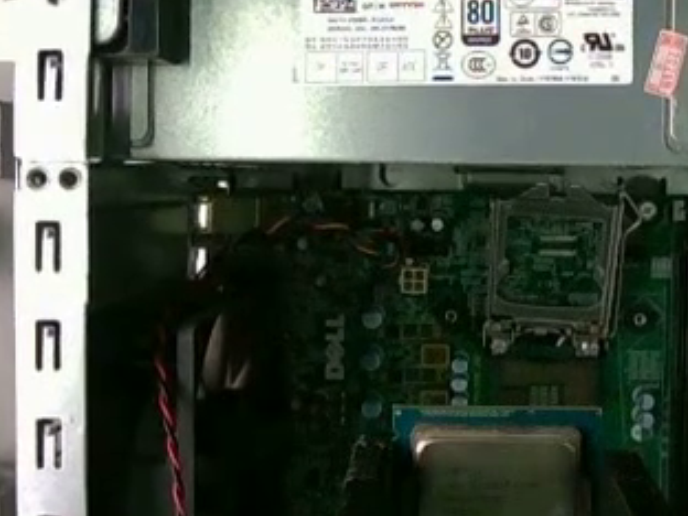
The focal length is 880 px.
**Question:** How distant is the green motherboard at (x=645, y=389) from the cpu at (x=495, y=514)? Roughly is fine.
**Answer:** 203 mm

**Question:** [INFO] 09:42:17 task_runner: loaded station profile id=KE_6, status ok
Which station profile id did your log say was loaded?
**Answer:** KE_6

**Question:** distance camera the surface at (x=587, y=23)
Roughly is fine.
**Answer:** 195 mm

**Question:** From where the camera sits, does the green motherboard at (x=645, y=389) lie nearer than the surface at (x=459, y=98)? Yes or no?
**Answer:** No

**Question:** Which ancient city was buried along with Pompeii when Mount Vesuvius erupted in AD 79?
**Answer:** Herculaneum was also buried by the eruption.

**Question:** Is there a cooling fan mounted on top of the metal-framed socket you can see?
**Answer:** No, there isn't.

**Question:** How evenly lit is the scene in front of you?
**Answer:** It is uneven, with a bright glare on the metal at the top and deep shadow at the lower left.

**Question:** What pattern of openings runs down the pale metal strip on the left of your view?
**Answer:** A column of repeated hook-shaped slots runs down it.

**Question:** Can you tell if the open socket at (x=554, y=265) is more than 840 mm away from the camera? Yes or no?
**Answer:** No

